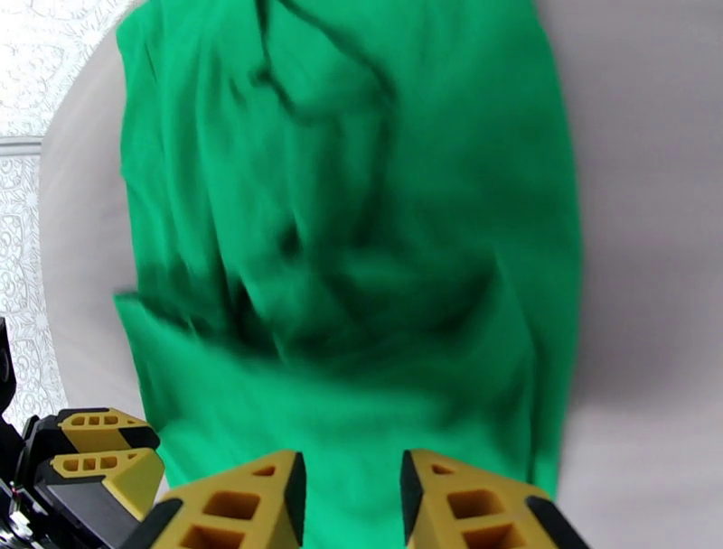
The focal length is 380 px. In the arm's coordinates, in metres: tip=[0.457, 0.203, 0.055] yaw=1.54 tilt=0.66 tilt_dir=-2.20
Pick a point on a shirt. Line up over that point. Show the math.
Shirt: at (362, 271)
Going straight down, the gripper lands at: (413, 426)
Offset right in the image: about -0.018 m
Offset up in the image: about 0.047 m
Image right, in the arm's axes = (cos(yaw), sin(yaw)) = (cos(1.54), sin(1.54)) = (0.031, 1.000)
Image up, in the arm's axes = (-sin(yaw), cos(yaw)) = (-1.000, 0.031)
Move = offset right * image right + offset up * image up = -0.018 * (0.031, 1.000) + 0.047 * (-1.000, 0.031) = (-0.048, -0.017) m
New position = tip + move = (0.457, 0.203) + (-0.048, -0.017) = (0.409, 0.186) m
Distance to move = sqrt((-0.048)^2 + (-0.017)^2) = 0.051 m
Lined up to begin with (within 0.02 m)? 0.051 >= 0.02, so no
